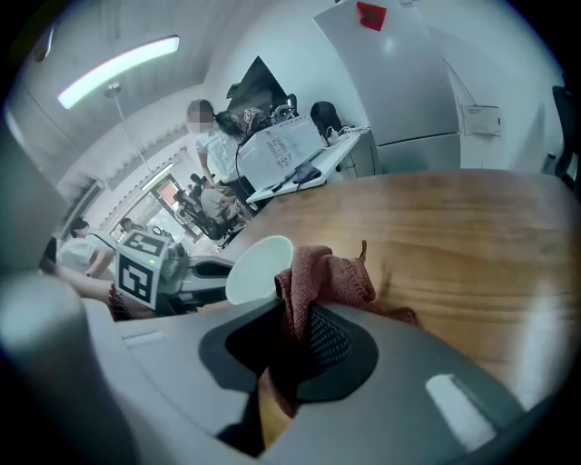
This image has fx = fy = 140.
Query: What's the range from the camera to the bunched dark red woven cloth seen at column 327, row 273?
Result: 0.105 m
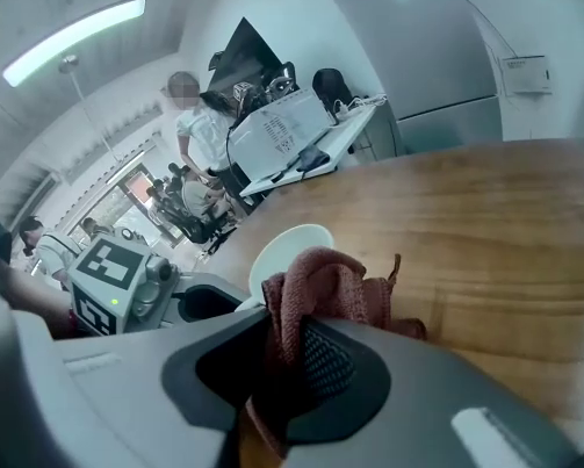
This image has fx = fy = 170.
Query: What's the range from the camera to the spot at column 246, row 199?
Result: 0.946 m
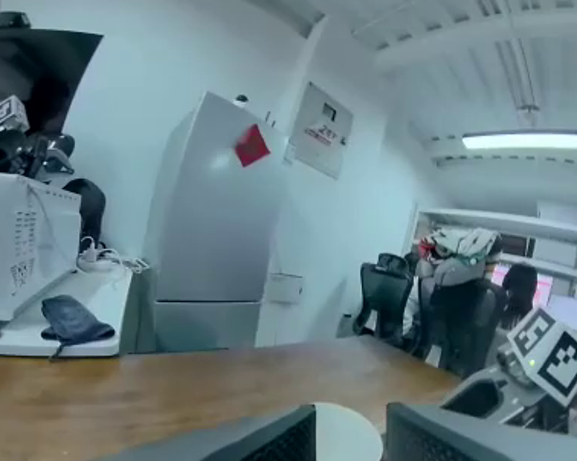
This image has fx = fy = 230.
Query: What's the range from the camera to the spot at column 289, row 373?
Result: 0.405 m
